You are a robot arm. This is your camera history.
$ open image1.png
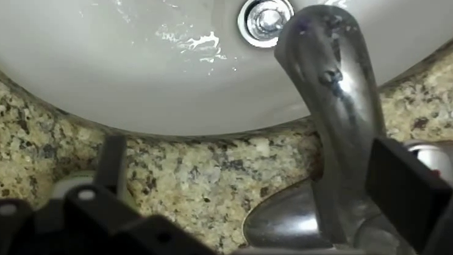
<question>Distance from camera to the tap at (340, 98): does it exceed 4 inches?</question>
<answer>yes</answer>
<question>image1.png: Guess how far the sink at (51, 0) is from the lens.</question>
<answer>About 10.8 inches.</answer>
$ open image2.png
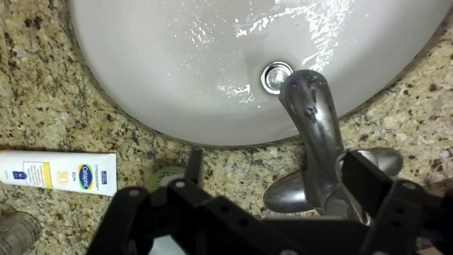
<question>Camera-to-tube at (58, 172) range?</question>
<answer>12.1 inches or so.</answer>
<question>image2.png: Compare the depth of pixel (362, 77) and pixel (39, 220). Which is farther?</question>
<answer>Pixel (39, 220) is the more distant one.</answer>
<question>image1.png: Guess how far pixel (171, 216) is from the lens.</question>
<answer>Close to 12.3 inches.</answer>
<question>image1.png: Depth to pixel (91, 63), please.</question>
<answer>Looks like 11.5 inches.</answer>
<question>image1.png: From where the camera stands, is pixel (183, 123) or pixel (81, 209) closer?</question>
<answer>Pixel (81, 209) is closer to the camera.</answer>
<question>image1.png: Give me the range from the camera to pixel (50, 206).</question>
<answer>Roughly 4.5 inches from the viewpoint.</answer>
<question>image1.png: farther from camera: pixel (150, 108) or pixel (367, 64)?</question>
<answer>pixel (150, 108)</answer>
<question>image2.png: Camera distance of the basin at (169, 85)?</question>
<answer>11.6 inches.</answer>
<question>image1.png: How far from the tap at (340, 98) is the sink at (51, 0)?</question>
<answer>About 7.4 inches apart.</answer>
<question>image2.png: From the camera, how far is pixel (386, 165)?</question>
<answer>Approximately 10.6 inches.</answer>
